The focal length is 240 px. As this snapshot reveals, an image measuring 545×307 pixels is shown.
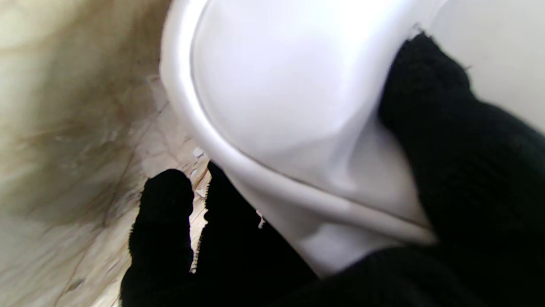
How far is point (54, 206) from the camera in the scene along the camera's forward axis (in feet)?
0.23

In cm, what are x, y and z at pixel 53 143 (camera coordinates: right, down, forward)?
(-5.7, -0.3, 6.2)

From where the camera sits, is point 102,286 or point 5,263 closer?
point 5,263

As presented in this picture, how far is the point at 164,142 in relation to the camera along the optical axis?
0.344 ft

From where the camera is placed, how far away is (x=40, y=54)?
0.162 feet

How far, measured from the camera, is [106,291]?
4.95 inches

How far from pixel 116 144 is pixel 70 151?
0.048ft

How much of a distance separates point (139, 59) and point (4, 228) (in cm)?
5.8

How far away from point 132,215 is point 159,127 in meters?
0.05

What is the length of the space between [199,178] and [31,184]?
0.10m

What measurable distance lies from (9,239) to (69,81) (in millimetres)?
47

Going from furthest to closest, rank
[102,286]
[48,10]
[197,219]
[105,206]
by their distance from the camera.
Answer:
1. [197,219]
2. [102,286]
3. [105,206]
4. [48,10]

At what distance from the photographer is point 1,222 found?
6.0 centimetres

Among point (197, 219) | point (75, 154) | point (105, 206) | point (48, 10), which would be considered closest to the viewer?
point (48, 10)

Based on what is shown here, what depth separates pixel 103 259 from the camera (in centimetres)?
10.9

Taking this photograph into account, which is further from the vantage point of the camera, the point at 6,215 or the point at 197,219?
the point at 197,219

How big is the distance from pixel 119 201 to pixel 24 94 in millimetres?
58

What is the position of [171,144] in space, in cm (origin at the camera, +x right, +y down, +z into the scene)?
(-4.7, -0.4, 11.1)

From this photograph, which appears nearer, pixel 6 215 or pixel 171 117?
pixel 6 215

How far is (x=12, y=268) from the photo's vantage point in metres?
0.07

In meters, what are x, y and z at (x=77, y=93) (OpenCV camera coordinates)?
(-0.050, -0.015, 0.061)

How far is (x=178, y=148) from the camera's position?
117mm

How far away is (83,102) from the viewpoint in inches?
2.49
